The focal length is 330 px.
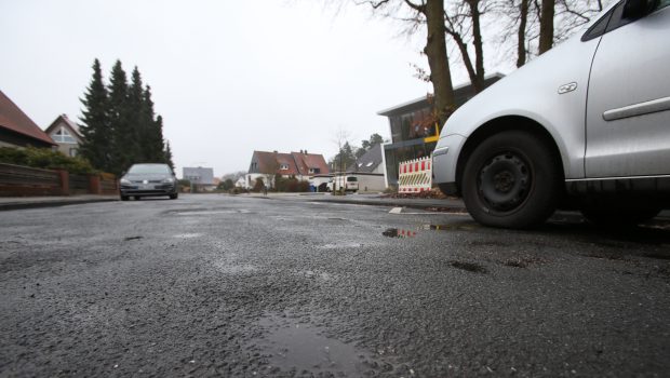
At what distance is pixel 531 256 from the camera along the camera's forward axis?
1.96m

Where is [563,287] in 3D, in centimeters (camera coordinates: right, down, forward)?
(94, 41, 137)

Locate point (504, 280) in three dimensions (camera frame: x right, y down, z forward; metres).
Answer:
(0.75, 0.41, 1.48)

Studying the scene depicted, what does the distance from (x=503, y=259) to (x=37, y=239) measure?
353cm

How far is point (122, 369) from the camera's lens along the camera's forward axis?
77 cm

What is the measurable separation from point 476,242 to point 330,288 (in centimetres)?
150

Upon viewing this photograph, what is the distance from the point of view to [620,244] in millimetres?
2359

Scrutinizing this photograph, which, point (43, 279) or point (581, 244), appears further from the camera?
point (581, 244)

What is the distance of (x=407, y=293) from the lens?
1317mm

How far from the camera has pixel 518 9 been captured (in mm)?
12758

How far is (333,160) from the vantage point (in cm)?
5309

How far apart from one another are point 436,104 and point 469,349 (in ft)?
32.2

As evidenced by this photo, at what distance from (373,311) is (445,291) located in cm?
38

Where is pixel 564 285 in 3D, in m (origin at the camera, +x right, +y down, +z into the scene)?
(0.96, 0.41, 1.40)

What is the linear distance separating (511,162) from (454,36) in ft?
40.2

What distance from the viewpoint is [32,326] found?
1021 mm

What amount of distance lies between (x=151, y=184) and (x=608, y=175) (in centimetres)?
1266

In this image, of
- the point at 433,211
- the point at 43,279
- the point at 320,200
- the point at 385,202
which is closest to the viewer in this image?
the point at 43,279

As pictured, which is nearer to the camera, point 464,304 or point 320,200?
point 464,304

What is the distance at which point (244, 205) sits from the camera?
7980mm

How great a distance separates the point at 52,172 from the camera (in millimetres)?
13289

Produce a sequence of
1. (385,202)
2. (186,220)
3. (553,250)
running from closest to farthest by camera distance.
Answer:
(553,250) < (186,220) < (385,202)
